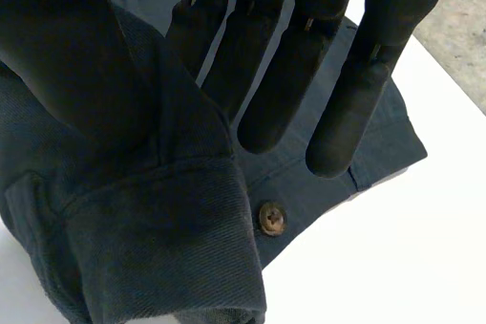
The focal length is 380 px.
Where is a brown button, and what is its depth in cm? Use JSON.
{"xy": [270, 219], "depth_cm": 22.3}
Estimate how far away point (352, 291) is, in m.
0.231
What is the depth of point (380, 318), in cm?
23.0
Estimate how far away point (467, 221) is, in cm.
35.0
